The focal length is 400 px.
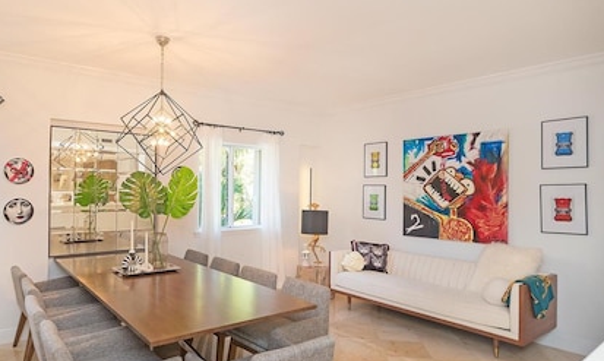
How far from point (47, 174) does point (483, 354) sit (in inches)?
172

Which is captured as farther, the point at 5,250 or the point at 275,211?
the point at 275,211

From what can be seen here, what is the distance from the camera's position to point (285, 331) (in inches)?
97.5

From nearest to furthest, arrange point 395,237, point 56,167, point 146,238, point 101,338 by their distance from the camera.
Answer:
1. point 101,338
2. point 146,238
3. point 56,167
4. point 395,237

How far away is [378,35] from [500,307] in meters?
2.49

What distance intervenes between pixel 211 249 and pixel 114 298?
233cm

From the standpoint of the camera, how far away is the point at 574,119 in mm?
3895

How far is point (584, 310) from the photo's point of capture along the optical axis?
3.72 meters

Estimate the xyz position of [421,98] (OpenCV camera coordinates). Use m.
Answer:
(1.39, -0.94, 4.94)

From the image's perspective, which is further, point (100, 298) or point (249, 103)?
point (249, 103)

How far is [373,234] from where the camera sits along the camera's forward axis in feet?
17.5

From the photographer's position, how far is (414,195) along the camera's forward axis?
193 inches

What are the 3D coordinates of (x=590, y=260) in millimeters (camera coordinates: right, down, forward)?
(2556, 740, 3739)

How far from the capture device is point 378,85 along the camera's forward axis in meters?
4.66

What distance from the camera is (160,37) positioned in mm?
3111

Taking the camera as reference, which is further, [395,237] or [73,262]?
[395,237]

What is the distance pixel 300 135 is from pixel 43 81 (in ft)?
10.6

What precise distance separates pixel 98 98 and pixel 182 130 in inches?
38.0

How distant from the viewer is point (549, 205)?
398 cm

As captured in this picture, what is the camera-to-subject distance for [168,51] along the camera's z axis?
3.46m

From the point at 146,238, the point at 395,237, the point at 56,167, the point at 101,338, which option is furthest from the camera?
the point at 395,237

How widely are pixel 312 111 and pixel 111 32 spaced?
329cm

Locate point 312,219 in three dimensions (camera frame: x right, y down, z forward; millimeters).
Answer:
(115, 540, 5243)
